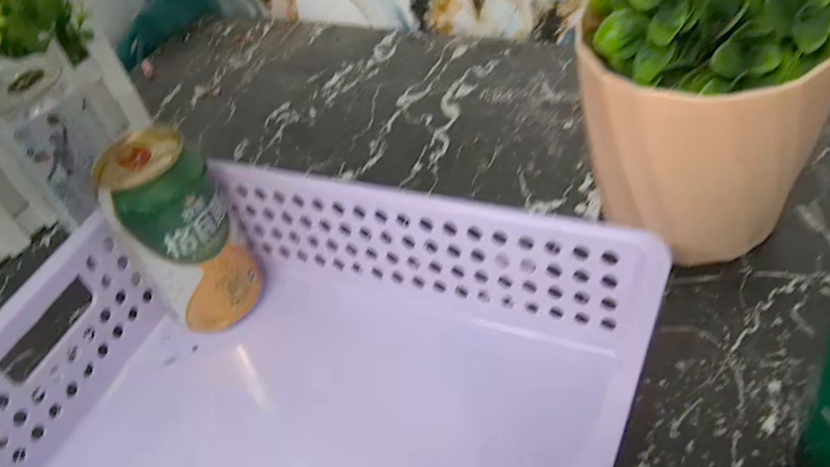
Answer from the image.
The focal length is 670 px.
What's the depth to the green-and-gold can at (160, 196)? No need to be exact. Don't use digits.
Fifteen inches.

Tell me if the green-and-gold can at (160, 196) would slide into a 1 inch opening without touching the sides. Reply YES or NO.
NO.

